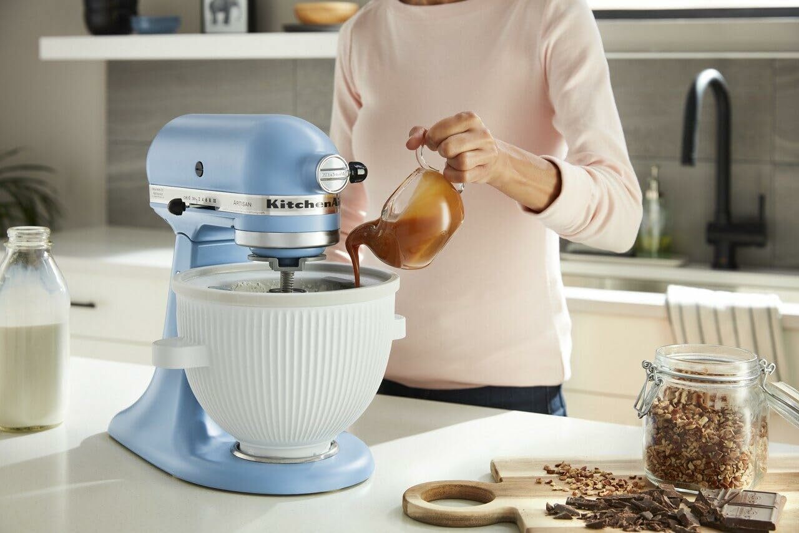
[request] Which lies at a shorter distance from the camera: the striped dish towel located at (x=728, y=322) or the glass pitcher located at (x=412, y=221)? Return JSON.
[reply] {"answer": "glass pitcher"}
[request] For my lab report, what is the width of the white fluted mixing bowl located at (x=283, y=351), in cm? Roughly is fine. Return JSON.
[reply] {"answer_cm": 21}
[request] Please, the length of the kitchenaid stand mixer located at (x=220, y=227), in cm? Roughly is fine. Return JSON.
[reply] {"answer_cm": 36}
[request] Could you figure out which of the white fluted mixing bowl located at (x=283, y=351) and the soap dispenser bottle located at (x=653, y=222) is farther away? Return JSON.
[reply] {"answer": "soap dispenser bottle"}
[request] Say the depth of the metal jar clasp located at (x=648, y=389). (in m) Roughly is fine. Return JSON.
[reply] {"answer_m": 1.40}
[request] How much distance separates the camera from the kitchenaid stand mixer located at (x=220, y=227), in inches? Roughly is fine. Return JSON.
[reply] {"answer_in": 58}
